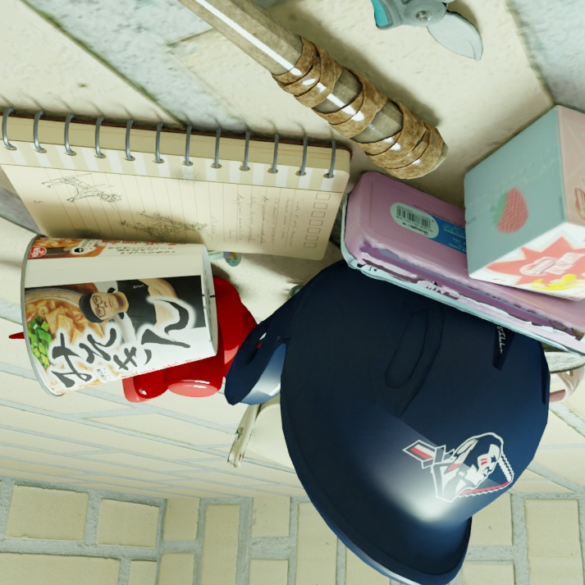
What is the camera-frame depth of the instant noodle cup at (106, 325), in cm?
57.3
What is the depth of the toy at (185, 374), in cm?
71.2
